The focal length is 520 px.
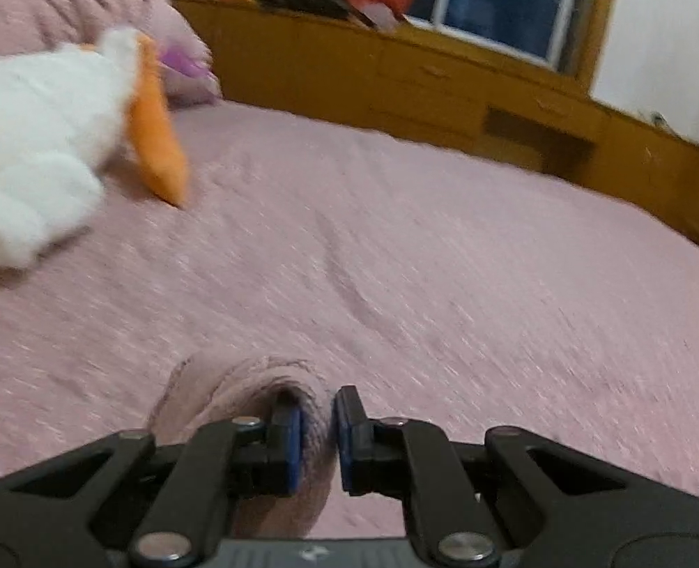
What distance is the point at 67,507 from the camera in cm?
6.2

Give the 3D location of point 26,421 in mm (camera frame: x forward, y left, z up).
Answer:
(288, 215, -95)

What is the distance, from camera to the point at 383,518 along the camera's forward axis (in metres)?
0.298

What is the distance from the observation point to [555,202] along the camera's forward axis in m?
1.300

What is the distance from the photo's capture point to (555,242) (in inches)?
37.16

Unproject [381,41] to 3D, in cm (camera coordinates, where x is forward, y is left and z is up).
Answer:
(212.5, -15.5, 108.3)

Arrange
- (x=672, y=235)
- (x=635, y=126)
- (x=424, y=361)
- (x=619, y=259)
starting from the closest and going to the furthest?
(x=424, y=361) → (x=619, y=259) → (x=672, y=235) → (x=635, y=126)

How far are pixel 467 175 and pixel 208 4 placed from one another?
1.547 metres

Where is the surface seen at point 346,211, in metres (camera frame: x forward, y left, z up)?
(0.790, 0.004, 0.112)

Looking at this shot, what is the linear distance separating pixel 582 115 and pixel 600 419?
2.224 metres

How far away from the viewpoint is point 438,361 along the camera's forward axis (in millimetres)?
487

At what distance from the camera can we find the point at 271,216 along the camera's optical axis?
0.714 meters

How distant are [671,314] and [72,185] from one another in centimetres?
90.3

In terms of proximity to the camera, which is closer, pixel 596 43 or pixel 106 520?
pixel 106 520

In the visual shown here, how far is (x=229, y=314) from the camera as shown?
0.477m

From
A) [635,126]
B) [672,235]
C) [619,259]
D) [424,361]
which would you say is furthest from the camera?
[635,126]

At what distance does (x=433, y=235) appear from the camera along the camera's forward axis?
78.8 cm

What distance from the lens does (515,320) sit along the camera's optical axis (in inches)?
23.74

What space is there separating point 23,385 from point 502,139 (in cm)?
249.1

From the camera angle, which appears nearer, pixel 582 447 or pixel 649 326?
pixel 582 447

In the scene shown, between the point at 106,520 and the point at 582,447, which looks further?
the point at 582,447

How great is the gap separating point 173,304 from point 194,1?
2109 millimetres

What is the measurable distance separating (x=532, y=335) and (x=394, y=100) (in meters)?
1.878
